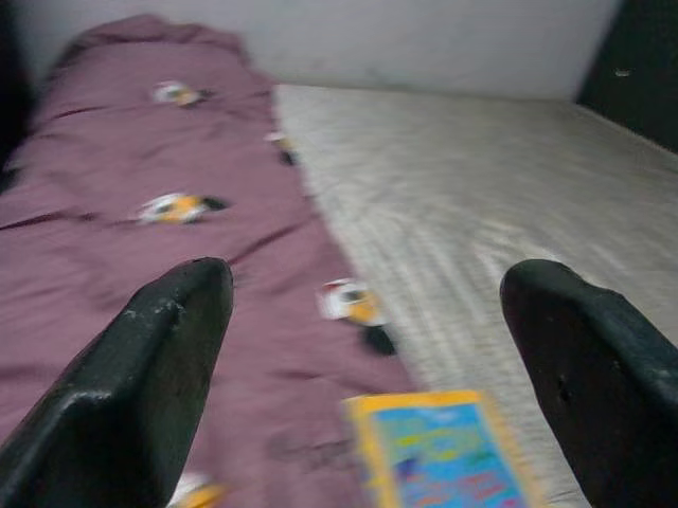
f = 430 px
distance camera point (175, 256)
It's 56.2 cm away.

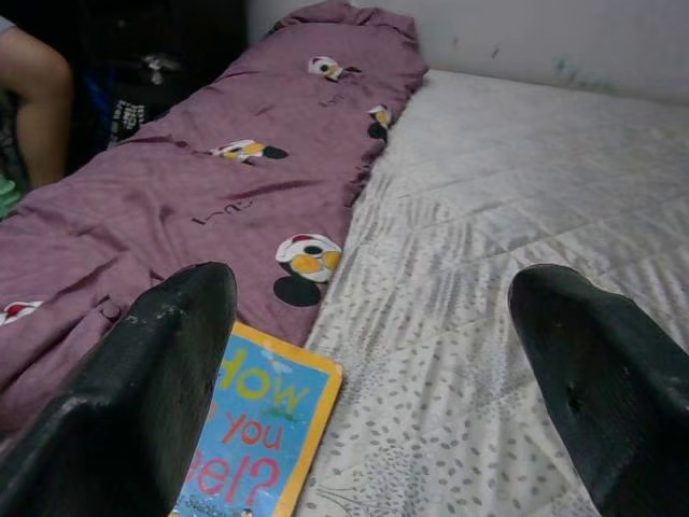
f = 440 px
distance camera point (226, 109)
It's 92.0 cm away.

